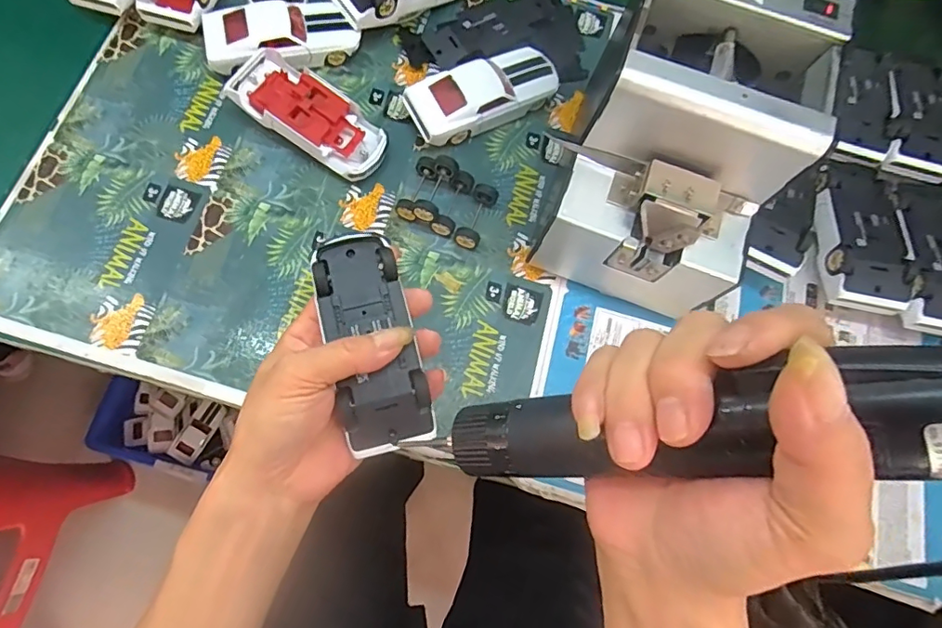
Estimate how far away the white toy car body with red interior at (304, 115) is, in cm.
42.6
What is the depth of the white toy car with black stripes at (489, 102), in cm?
44.2
